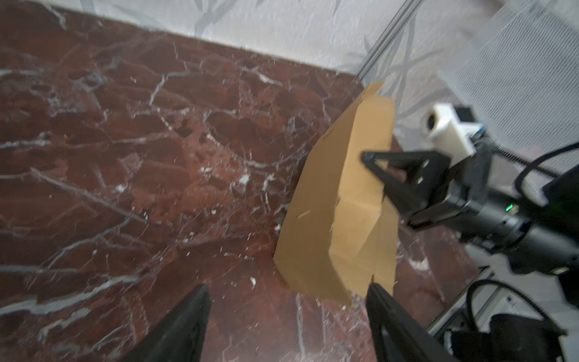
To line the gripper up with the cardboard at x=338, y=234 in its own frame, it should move 56 millimetres to the right and 66 millimetres down.
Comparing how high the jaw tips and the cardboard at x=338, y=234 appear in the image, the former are lower.
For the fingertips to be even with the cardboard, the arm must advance 114 millimetres.
